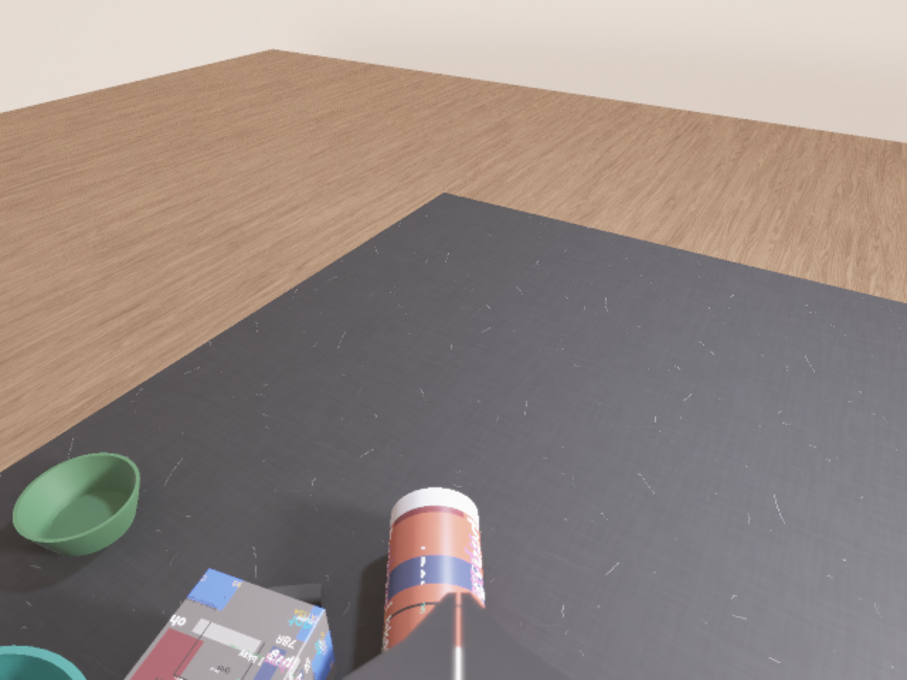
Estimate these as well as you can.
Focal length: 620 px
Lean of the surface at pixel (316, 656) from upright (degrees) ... 0
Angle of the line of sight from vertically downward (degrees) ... 54
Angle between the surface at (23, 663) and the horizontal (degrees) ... 80
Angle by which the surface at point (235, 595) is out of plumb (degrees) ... 90
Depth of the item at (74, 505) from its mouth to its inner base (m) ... 0.030
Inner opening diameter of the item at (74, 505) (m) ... 0.079
